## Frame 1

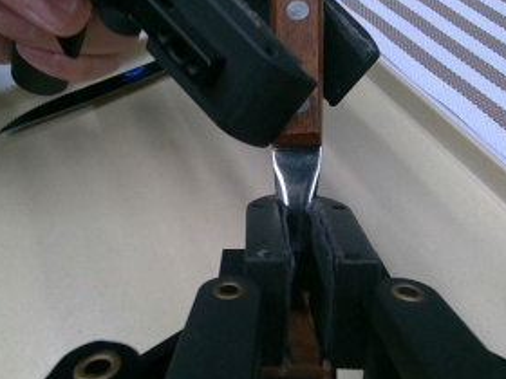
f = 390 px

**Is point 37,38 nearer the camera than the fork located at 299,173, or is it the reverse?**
The fork located at 299,173

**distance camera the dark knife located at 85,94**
About 24.1 centimeters

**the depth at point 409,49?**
About 24.9 centimeters

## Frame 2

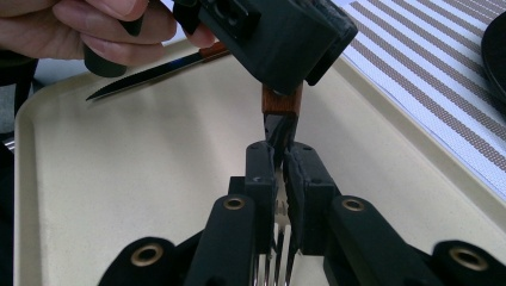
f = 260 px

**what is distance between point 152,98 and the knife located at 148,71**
About 2.9 centimeters

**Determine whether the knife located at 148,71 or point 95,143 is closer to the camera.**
Point 95,143

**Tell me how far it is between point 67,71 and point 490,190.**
About 34.9 centimeters

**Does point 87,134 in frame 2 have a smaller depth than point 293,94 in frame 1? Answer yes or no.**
No

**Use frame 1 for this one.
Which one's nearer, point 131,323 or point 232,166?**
Point 131,323

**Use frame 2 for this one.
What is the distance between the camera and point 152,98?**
About 22.8 centimeters

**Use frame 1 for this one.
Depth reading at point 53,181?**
About 21.3 centimeters

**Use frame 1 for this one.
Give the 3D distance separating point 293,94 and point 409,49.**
About 19.0 centimeters

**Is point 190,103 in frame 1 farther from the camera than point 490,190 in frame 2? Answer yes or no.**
Yes

